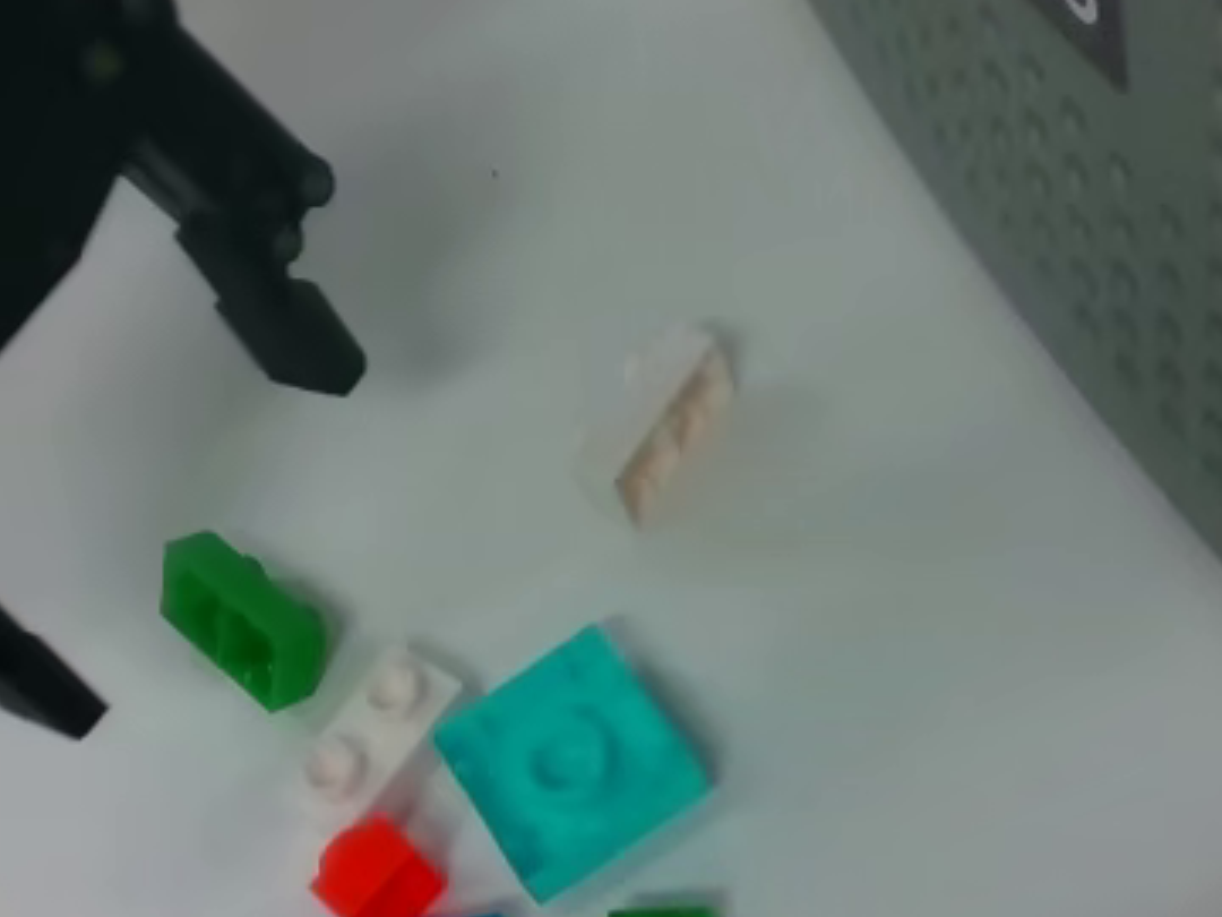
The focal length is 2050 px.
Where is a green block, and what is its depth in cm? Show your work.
Location: (249, 619)
Endpoints: (165, 547), (321, 678)
Size in pixels = √((321 - 165)² + (678 - 547)²) = 204 px
Actual size ≈ 3.6 cm
Depth = focal length × actual size / size in pixels = 2050 × 3.6 / 204 = 36.2 cm
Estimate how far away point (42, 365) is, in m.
0.397
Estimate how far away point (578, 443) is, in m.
0.333
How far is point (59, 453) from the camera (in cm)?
38.5
